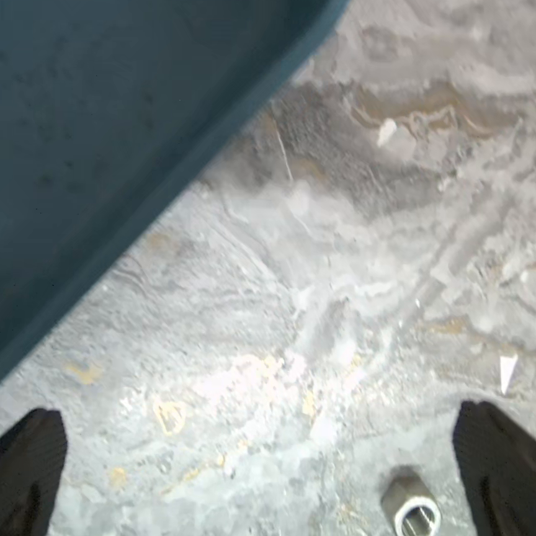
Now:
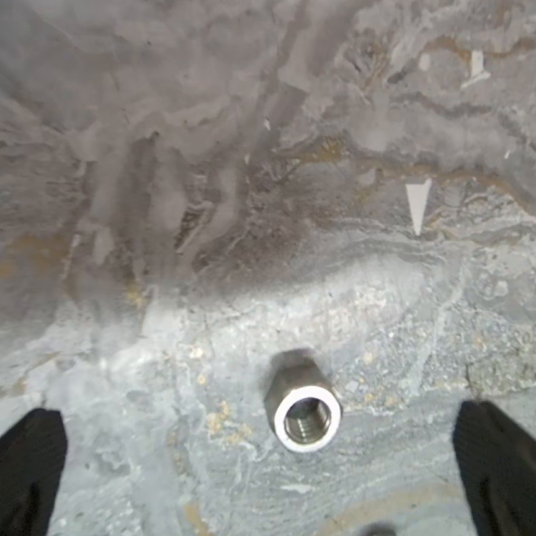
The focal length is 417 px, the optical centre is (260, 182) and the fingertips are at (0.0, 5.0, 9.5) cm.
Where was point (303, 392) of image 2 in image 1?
[420, 501]
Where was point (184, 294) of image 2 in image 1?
[342, 412]
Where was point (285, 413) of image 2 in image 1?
[404, 514]
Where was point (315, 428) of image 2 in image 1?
[419, 528]
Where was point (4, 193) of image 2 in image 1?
[243, 324]
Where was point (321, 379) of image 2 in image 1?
[426, 491]
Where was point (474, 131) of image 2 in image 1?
out of view
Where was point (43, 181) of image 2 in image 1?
[269, 319]
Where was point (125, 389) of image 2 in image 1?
[288, 475]
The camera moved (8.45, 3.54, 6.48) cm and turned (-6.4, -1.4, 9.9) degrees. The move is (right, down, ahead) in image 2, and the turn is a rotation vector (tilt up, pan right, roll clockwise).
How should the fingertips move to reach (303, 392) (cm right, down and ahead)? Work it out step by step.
Match in image 1: (420, 501)
Lens distortion: small
Without the rotation = (420, 501) rotated by (6.4, 1.4, -9.9) degrees = (466, 406)
Shift in x = 466 - 303 = 163 px
Pixels from centre = 466 - 260 = 206 px
Depth = (focal length * move right - pixels from centre * move ahead) / shift = (417 * 8.45 - 206 * 6.48) / 163 = (3523.65 - 1334.88) / 163 = 2188.77 / 163 = 13.4 cm
Right of the camera: about 1.4 cm
Down from the camera: about 6.3 cm
Offset = (right, down, depth) - fingertips = (1.4, 6.3, 13.4) - (0.0, 5.0, 9.5) = (1.4, 1.3, 3.9) cm
Between the fingers? no
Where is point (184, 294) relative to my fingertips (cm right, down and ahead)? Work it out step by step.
Match in image 1: (342, 412)
Lens distortion: small
Without the rotation = (342, 412) rotated by (6.4, 1.4, -9.9) degrees = (381, 339)
Shift in x = 381 - 184 = 197 px
Pixels from centre = 381 - 260 = 121 px
Depth = (focal length * move right - pixels from centre * move ahead) / shift = (417 * 8.45 - 121 * 6.48) / 197 = (3523.65 - 784.08) / 197 = 2739.57 / 197 = 13.9 cm
Right of the camera: about -2.5 cm
Down from the camera: about 3.5 cm
Offset = (right, down, depth) - fingertips = (-2.5, 3.5, 13.9) - (0.0, 5.0, 9.5) = (-2.5, -1.5, 4.4) cm
Between the fingers? no
